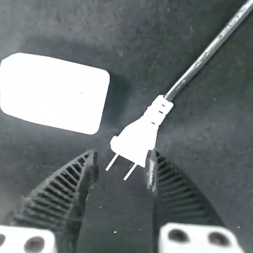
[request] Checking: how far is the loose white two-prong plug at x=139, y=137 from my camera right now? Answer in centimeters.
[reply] I'd say 13.7 centimeters.
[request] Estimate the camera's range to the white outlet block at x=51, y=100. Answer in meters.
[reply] That's 0.112 meters.
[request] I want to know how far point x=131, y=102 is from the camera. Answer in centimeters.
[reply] Roughly 13.2 centimeters from the viewpoint.
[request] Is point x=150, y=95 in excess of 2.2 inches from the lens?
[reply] Yes
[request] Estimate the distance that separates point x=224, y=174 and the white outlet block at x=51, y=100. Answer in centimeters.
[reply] Around 11.3 centimeters.
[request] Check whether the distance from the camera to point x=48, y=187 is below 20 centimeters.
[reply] Yes
